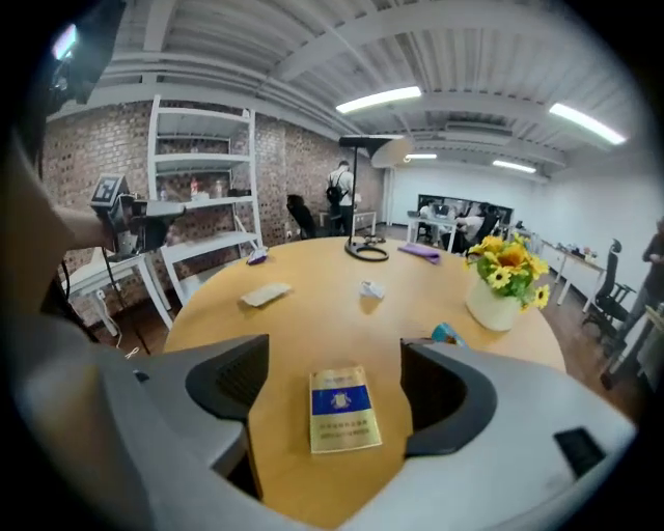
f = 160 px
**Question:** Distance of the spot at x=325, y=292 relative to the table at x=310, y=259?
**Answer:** Somewhere around 216mm.

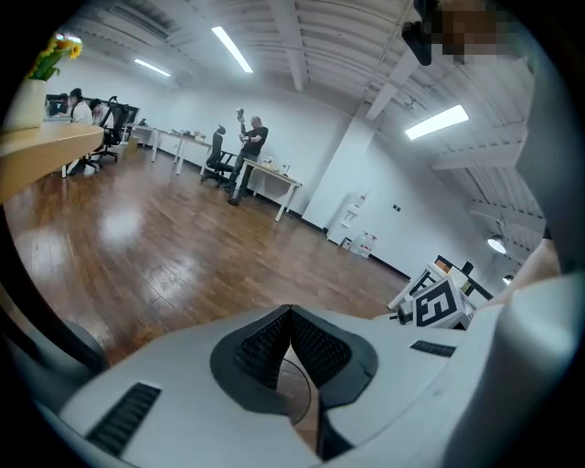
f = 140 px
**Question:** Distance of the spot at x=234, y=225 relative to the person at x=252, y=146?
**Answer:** Somewhere around 1645mm.

